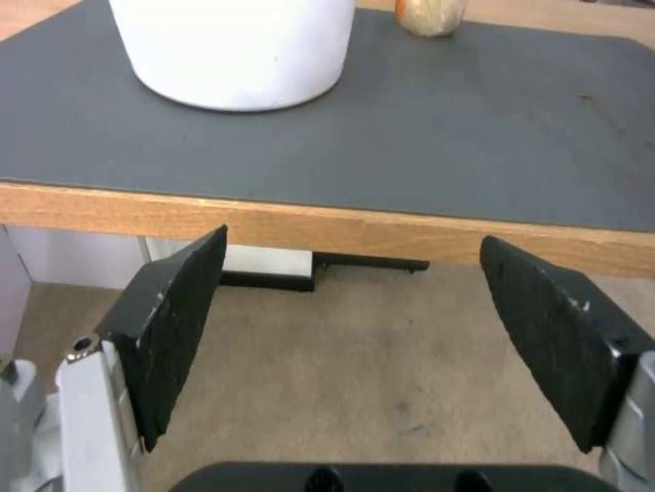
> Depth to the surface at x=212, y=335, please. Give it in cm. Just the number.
102.3
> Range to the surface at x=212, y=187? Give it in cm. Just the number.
20.1
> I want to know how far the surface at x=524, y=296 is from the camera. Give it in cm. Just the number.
10.4
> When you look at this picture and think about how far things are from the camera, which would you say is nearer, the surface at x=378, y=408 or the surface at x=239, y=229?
surface at x=239, y=229
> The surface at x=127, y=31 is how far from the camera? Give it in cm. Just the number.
23.9
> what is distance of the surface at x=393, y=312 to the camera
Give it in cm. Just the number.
112.9
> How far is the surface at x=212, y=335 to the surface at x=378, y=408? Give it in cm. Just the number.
52.0
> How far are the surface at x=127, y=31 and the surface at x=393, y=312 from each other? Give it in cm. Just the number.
100.3
